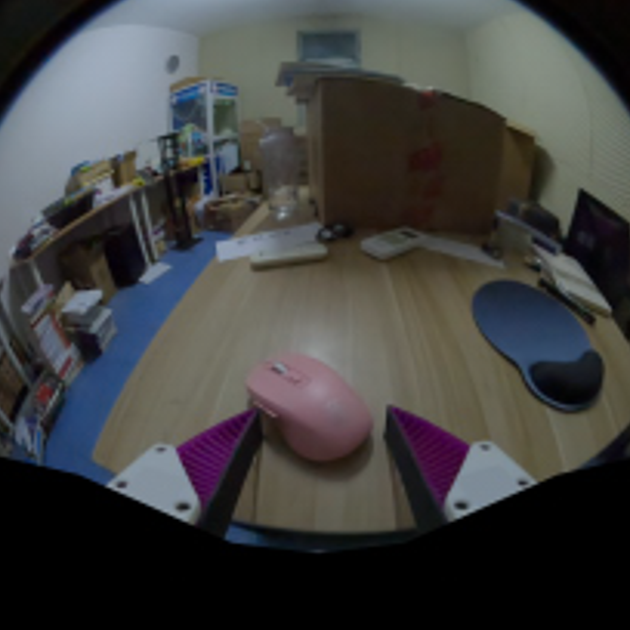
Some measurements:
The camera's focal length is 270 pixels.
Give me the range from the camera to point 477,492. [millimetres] Its depth is about 62 millimetres.
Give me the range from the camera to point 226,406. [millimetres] Its depth is about 211 millimetres.
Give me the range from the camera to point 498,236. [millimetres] Its depth is about 495 millimetres.
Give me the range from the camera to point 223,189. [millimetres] Its depth is about 2913 millimetres.
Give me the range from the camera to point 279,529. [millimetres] Its depth is about 136 millimetres.
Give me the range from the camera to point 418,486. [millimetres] Its depth is about 85 millimetres.
